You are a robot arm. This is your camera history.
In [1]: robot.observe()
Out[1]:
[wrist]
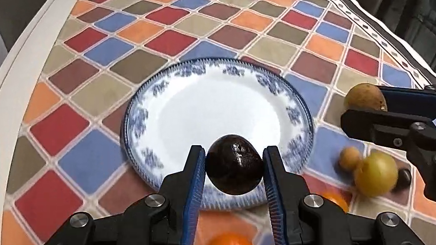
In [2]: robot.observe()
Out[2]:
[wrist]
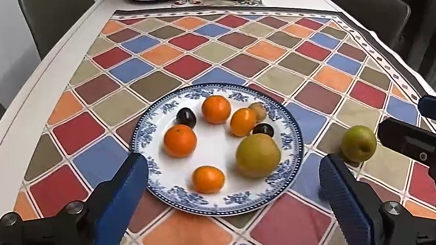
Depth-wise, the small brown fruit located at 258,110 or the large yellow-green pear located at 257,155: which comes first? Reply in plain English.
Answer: I'd say the large yellow-green pear.
